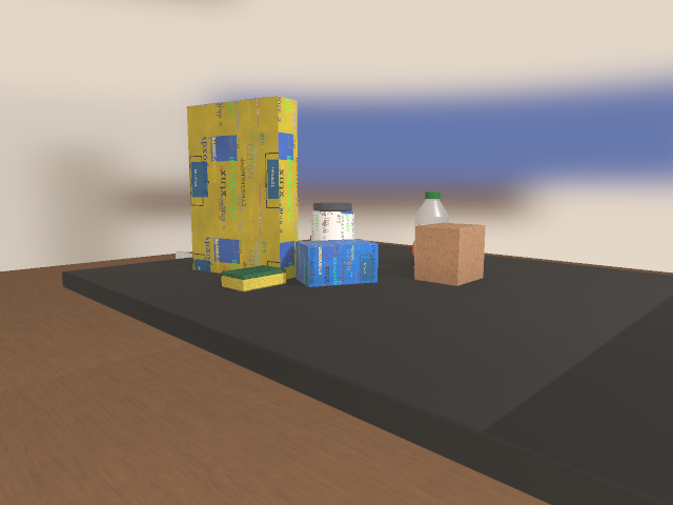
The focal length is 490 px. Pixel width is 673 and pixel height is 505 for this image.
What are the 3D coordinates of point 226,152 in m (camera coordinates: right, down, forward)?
(-0.191, -0.175, 0.853)

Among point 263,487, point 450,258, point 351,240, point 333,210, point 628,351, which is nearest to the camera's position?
point 628,351

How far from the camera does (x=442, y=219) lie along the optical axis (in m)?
0.912

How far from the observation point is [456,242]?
77.8 cm

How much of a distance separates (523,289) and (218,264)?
1.719ft

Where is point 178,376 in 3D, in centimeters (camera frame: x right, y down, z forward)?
(-63.8, 49.8, 197.8)

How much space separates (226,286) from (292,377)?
343 mm

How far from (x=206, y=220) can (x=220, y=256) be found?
0.071 metres

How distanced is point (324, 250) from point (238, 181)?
8.10 inches

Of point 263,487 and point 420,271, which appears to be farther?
point 263,487

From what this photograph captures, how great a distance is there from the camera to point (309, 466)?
134.4 cm

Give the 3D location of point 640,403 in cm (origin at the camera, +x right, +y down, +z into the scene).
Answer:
(22.6, 11.2, 36.5)

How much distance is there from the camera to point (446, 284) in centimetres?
79.9

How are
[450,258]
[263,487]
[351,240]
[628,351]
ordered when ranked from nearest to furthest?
[628,351] → [450,258] → [351,240] → [263,487]

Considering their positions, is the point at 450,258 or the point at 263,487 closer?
the point at 450,258

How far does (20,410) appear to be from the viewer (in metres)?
1.672

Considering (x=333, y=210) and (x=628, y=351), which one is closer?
(x=628, y=351)

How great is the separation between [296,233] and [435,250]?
0.787 feet

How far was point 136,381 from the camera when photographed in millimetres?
1924

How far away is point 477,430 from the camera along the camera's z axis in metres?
0.325

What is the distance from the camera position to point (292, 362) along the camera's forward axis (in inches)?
17.88

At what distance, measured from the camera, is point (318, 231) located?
92.3 cm

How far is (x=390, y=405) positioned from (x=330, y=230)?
562 mm
